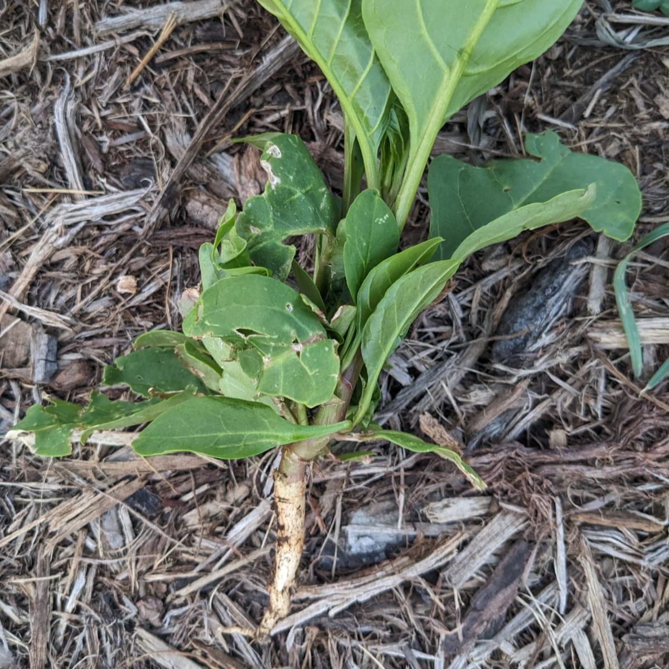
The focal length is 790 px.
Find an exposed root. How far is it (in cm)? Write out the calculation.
Pixel: (285, 547)
Edge pixels: (265, 635), (300, 467)
Size in the image = √((300 − 265)² + (635 − 467)²) = 172 px
Actual size ≈ 9.6 cm
Depth = focal length × actual size / size in the image = 790 × 9.6 / 172 = 44.1 cm
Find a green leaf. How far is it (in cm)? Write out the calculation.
Pixel: (223, 429)
Edge pixels: (140, 434), (349, 425)
Size in the image = √((349 − 140)² + (434 − 425)²) = 209 px
Actual size ≈ 10.0 cm
Depth = focal length × actual size / size in the image = 790 × 10.0 / 209 = 37.8 cm
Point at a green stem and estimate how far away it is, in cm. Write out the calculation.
Pixel: (329, 412)
Edge pixels: (301, 459), (361, 357)
Size in the image = √((361 − 301)² + (459 − 357)²) = 118 px
Actual size ≈ 6.1 cm
Depth = focal length × actual size / size in the image = 790 × 6.1 / 118 = 40.8 cm
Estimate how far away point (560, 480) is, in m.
0.453
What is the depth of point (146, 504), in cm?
47.5
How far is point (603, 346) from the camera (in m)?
0.448
